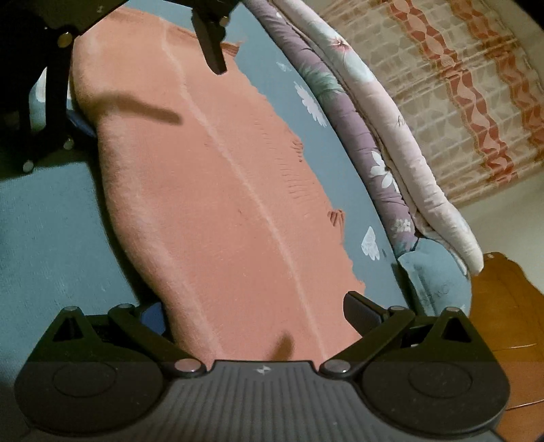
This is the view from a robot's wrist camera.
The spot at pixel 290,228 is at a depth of 232 mm.
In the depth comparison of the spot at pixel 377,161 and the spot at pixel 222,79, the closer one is the spot at pixel 222,79.
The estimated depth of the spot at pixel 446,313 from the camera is 73 mm.
